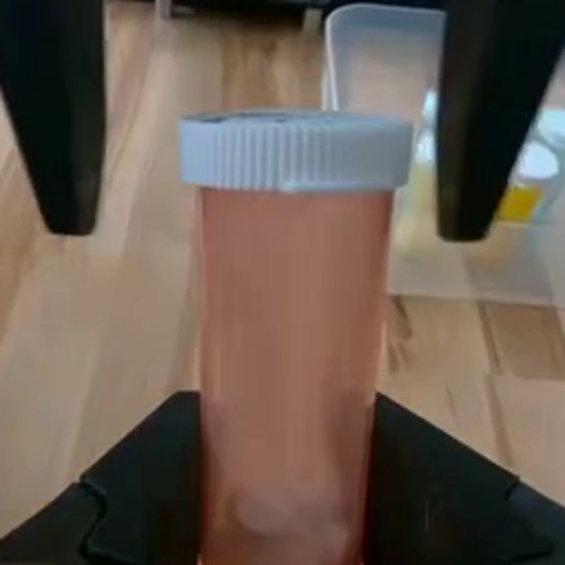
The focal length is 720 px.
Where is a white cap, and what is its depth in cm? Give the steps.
Location: (253, 151)
Edge pixels: (180, 151), (411, 151)
Size in pixels = 411 − 180 = 231 px
Physical size ≈ 2.6 cm
Distance from the camera = focal length × physical size ÷ size in pixels = 720 × 2.6 ÷ 231 = 8.1 cm
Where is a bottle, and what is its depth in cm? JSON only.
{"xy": [298, 173], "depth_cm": 7.7}
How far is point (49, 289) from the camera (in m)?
0.346
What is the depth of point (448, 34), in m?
0.096
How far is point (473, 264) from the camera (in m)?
0.338
